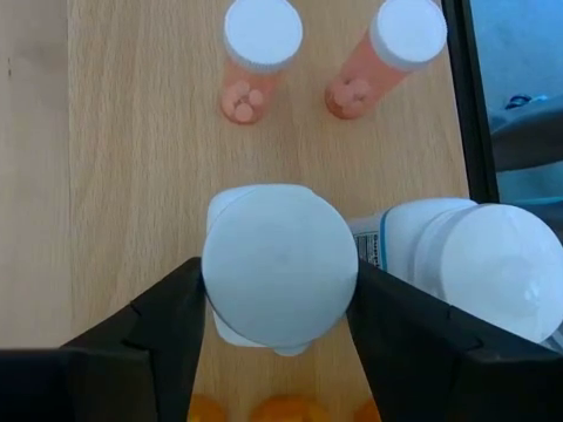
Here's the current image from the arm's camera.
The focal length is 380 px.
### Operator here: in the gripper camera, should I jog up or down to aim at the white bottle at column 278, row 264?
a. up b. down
a

